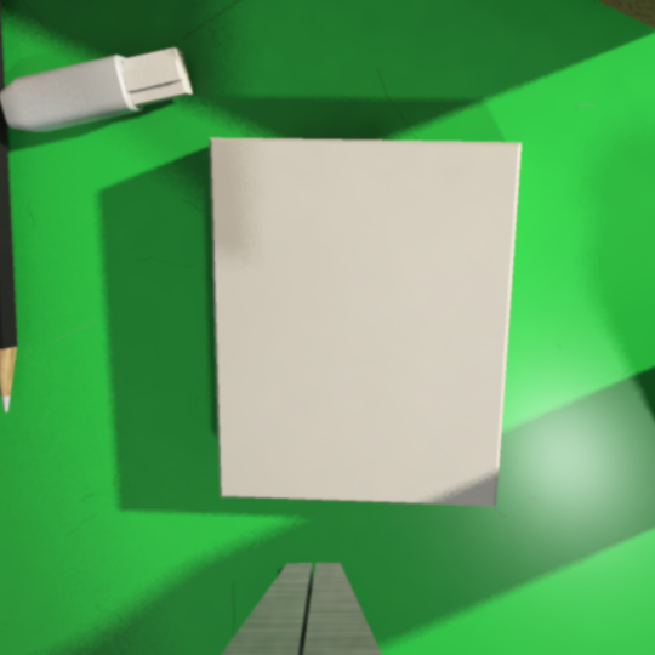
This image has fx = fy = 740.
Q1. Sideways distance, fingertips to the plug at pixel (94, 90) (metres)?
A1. Maybe 0.065 m left.

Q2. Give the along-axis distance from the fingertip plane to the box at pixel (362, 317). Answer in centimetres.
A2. That'd be 9.0 cm.

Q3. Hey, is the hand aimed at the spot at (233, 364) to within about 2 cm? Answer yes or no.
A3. no

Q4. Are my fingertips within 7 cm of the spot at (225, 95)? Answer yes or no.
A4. no

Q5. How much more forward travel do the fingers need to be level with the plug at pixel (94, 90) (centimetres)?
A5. 10.0 cm more.

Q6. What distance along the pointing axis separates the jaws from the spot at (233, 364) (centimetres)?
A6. About 9.1 cm.

